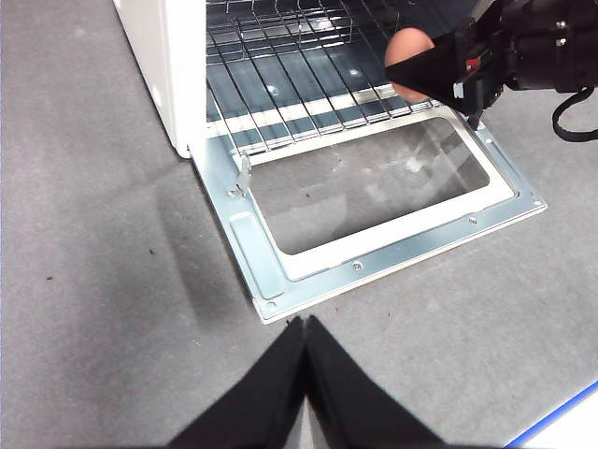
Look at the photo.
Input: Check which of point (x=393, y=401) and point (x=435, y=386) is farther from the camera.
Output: Point (x=435, y=386).
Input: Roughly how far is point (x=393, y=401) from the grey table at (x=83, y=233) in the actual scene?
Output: 32.9 centimeters.
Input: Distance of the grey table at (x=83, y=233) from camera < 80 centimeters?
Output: Yes.
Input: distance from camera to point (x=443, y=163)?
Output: 46.0 centimeters.
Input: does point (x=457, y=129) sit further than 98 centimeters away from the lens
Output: No.
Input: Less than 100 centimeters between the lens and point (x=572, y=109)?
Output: Yes.
